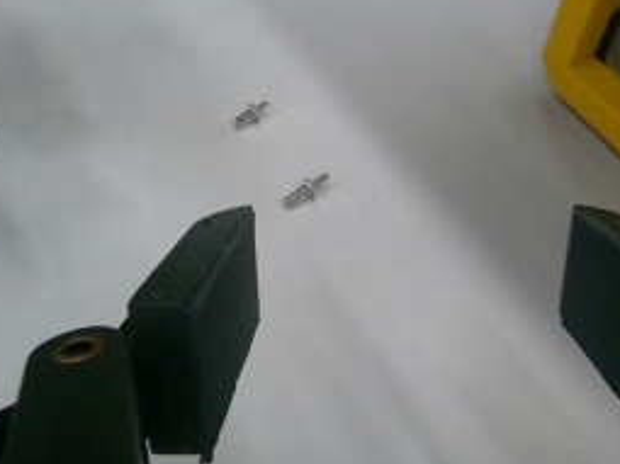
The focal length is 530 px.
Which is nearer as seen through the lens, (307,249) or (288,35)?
(307,249)

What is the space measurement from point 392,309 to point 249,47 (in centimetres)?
15.4

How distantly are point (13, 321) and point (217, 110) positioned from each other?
4.71 inches

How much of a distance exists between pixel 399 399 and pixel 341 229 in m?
0.070

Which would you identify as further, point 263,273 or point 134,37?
point 134,37

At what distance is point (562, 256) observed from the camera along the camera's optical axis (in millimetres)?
197

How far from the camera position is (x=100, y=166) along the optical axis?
24.0cm

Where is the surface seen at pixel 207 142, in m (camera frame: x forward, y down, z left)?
(0.241, -0.040, 0.045)

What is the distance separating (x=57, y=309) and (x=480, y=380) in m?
0.157

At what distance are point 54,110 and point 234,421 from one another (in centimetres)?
17.1

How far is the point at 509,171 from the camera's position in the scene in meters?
0.218

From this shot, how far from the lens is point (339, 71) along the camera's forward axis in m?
0.254

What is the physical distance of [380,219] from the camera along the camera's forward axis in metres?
0.213

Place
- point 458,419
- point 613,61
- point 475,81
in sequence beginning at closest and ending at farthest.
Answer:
point 458,419 → point 613,61 → point 475,81

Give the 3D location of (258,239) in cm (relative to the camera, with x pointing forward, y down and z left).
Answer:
(21.4, 0.3, 2.0)

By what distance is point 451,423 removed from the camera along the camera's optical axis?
0.173 meters

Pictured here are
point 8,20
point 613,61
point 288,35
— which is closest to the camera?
point 613,61

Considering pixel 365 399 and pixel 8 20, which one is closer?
pixel 365 399

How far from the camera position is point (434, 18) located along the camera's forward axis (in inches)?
10.51

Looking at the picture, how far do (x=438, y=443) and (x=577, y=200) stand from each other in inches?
4.45

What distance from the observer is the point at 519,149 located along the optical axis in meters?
0.223

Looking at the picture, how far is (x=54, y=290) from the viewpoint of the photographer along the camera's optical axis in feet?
0.697

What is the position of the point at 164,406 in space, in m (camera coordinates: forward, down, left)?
(0.071, 0.023, 0.019)
